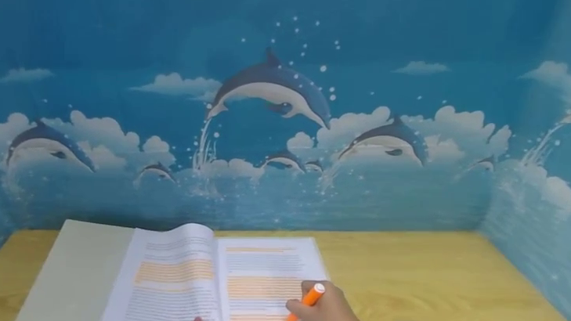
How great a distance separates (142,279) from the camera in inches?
23.47

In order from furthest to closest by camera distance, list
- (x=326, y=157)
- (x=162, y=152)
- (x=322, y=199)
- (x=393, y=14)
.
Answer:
1. (x=322, y=199)
2. (x=326, y=157)
3. (x=162, y=152)
4. (x=393, y=14)

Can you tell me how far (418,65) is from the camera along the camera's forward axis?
58.4 cm

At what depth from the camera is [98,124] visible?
565mm

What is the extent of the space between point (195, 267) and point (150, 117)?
0.986 ft

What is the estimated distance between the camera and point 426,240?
0.84 meters

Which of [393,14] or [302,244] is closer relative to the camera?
[393,14]

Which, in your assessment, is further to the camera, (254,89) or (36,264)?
(36,264)

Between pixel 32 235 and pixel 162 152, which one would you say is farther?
pixel 32 235

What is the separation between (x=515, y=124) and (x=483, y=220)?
257 mm

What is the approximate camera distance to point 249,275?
67.1 cm

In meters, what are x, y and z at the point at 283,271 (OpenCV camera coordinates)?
(-0.004, 0.228, 0.698)

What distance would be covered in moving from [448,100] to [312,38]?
250 mm

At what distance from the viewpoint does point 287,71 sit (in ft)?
1.82

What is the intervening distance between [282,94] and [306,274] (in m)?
0.37

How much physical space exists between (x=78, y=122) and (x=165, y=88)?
0.546 feet

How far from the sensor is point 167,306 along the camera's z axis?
1.864 feet

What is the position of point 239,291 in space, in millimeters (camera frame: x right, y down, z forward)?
(-79, 251, 633)

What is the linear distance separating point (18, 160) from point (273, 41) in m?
0.49

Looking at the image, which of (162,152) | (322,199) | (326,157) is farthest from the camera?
(322,199)

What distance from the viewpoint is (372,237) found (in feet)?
2.68

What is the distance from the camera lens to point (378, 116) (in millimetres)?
635

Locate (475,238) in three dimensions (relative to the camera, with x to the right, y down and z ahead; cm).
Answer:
(39.1, 18.3, 86.1)
